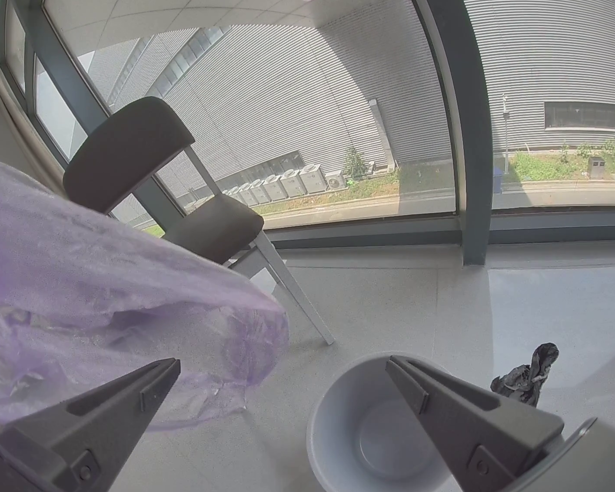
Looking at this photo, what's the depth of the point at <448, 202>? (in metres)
0.671 metres
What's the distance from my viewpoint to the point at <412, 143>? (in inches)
23.4 inches
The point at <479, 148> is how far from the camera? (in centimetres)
38.9 centimetres
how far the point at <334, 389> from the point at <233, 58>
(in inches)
34.9 inches
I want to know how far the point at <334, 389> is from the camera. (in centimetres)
32.1 centimetres
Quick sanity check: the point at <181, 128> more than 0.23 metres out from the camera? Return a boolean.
true
